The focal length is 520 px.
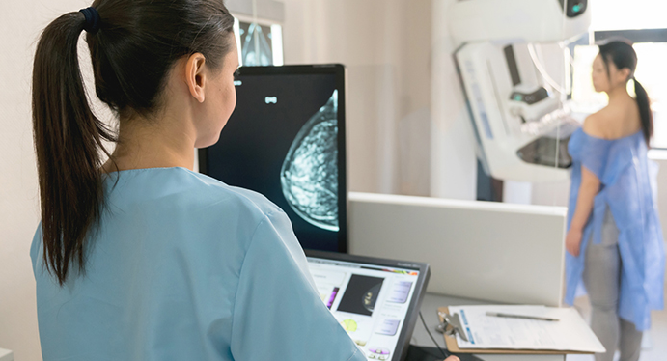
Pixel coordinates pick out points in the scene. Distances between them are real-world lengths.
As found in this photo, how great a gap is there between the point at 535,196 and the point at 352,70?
0.66 metres

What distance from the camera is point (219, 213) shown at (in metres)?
0.56

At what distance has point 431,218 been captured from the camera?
1312 millimetres

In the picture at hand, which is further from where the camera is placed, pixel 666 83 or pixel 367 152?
pixel 666 83

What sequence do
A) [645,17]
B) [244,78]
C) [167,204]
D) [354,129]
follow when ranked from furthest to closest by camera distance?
[645,17], [354,129], [244,78], [167,204]

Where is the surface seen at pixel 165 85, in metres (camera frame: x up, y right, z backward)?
(0.11, -0.19, -0.60)

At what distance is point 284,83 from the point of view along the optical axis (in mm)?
1165

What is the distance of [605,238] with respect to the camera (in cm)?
210

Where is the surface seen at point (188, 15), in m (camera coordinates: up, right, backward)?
(0.18, -0.16, -0.60)

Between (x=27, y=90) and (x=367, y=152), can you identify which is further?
(x=367, y=152)

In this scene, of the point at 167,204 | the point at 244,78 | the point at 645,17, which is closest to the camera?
the point at 167,204

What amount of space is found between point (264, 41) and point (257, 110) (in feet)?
1.83

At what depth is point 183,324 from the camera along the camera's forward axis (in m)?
0.57

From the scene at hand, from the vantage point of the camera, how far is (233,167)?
126cm

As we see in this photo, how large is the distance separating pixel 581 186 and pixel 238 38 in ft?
4.82

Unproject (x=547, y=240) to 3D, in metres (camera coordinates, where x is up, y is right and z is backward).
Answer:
(-0.14, 0.51, -1.21)

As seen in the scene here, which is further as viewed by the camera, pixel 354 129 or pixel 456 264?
pixel 354 129

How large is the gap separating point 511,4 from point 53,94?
44.9 inches

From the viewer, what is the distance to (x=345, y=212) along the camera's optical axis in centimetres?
114

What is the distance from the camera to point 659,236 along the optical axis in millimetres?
2138

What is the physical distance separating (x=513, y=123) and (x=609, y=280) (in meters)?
1.14

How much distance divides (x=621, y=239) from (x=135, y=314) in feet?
6.73

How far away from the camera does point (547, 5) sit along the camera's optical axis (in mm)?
1307
